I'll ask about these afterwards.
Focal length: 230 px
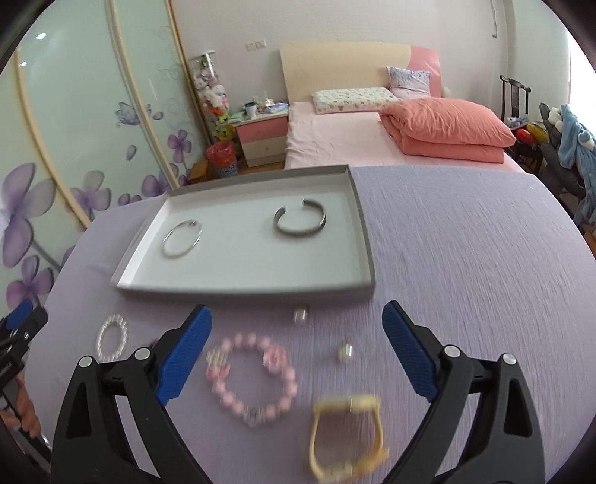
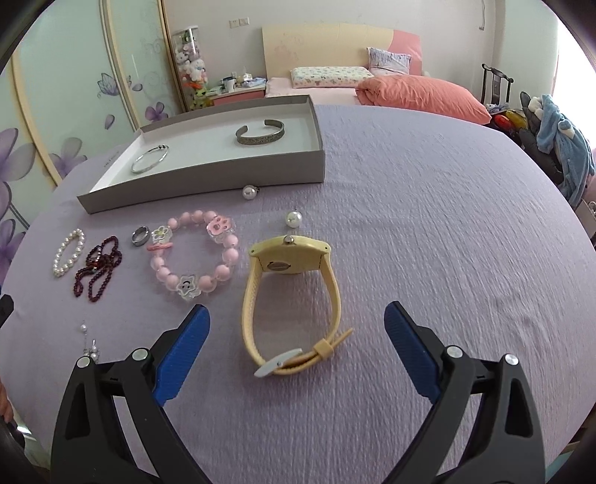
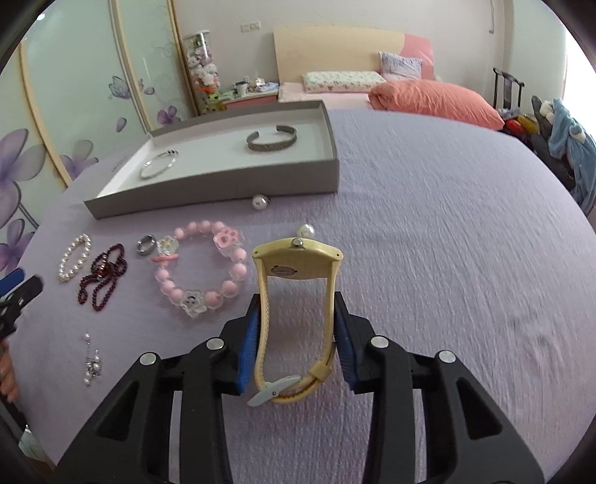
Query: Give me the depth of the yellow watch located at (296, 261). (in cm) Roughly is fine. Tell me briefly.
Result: 11 cm, roughly.
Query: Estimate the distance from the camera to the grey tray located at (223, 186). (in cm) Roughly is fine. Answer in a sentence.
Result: I'd estimate 19 cm.
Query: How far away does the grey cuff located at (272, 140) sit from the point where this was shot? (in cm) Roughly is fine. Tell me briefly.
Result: Looks like 28 cm.
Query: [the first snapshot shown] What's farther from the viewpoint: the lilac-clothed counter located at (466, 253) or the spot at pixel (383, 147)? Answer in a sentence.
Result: The spot at pixel (383, 147) lies farther out.
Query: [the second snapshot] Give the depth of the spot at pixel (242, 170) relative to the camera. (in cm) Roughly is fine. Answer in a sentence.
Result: It's about 20 cm away.
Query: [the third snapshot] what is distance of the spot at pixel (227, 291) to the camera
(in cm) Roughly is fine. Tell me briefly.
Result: 14 cm from the camera.
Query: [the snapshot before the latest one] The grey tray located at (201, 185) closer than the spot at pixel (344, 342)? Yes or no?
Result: No.
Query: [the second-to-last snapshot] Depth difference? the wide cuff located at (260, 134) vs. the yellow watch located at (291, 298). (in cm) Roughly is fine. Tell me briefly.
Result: 15 cm.
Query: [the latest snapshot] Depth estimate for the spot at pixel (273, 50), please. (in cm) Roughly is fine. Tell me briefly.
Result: Approximately 150 cm.
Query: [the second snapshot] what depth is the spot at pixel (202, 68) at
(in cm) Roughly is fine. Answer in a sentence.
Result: I'd estimate 147 cm.
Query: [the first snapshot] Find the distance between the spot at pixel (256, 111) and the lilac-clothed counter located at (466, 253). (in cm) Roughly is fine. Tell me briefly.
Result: Around 197 cm.
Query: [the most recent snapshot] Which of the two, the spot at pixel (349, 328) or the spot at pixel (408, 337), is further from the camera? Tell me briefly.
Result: The spot at pixel (408, 337), I'd say.
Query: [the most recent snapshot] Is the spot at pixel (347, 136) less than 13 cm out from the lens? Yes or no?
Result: No.
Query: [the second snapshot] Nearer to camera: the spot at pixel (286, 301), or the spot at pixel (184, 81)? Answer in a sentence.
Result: That's the spot at pixel (286, 301).
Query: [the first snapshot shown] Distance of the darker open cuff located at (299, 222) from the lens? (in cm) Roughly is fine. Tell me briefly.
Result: About 29 cm.
